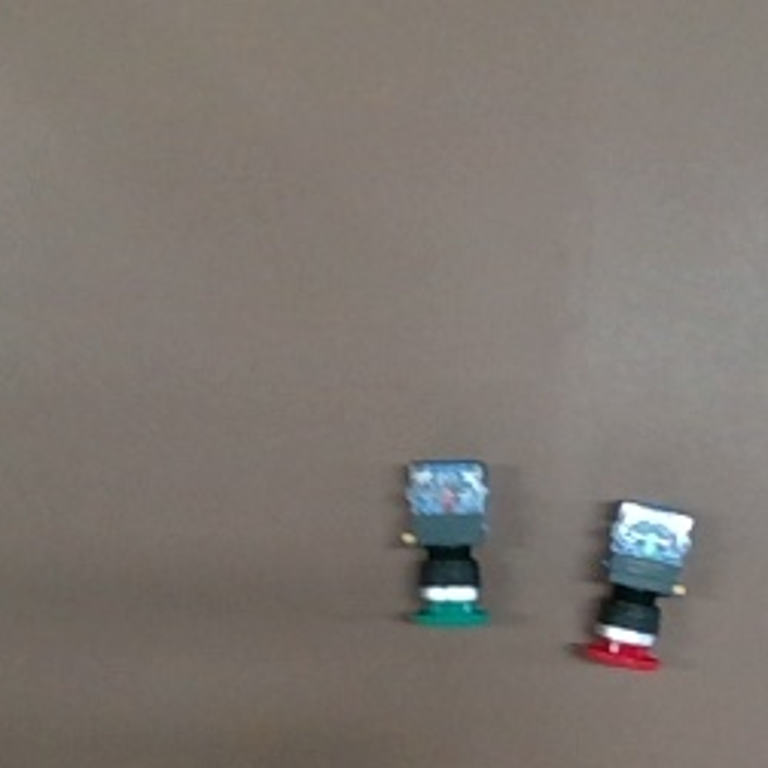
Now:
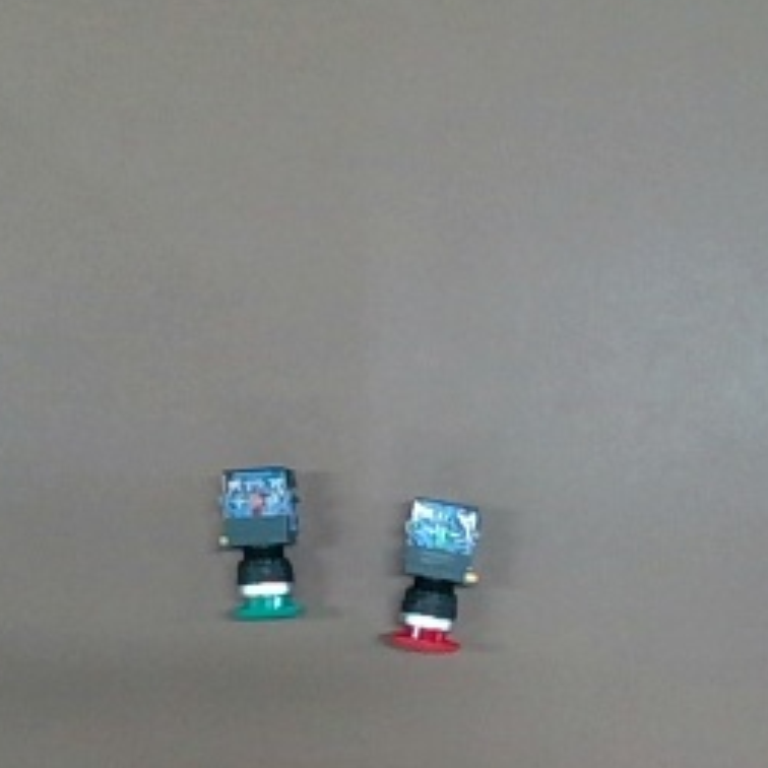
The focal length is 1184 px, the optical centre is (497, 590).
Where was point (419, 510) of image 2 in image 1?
[628, 514]
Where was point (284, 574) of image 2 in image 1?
[472, 577]
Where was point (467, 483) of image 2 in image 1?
[674, 484]
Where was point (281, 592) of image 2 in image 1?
[470, 598]
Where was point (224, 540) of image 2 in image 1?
[408, 538]
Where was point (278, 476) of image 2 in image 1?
[473, 470]
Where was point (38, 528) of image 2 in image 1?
[198, 514]
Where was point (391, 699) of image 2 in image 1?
[577, 714]
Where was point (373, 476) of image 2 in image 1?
[571, 473]
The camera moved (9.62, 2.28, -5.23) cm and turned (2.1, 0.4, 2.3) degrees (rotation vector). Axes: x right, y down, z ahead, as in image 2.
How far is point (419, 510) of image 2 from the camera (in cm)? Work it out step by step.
In image 1: (628, 514)
Lens distortion: small
With the camera's turn undone = (628, 514) rotated by (-2.1, -0.4, -2.3) degrees = (617, 553)
Disparity in x = 617 - 419 = 198 px
Pixels from centre = 617 - 497 = 120 px
Depth = (focal length * move right - pixels from centre * move ahead) / disparity = (1184 * 9.62 - 120 * (-5.23)) / 198 = (11390.08 - (-627.6)) / 198 = 12017.68 / 198 = 60.7 cm
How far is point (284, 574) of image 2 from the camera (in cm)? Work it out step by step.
In image 1: (472, 577)
Lens distortion: small
With the camera's turn undone = (472, 577) rotated by (-2.1, -0.4, -2.3) degrees = (464, 622)
Disparity in x = 464 - 284 = 180 px
Pixels from centre = 464 - 497 = -33 px
Depth = (focal length * move right - pixels from centre * move ahead) / disparity = (1184 * 9.62 - (-33) * (-5.23)) / 180 = (11390.08 - 172.59) / 180 = 11217.49 / 180 = 62.3 cm
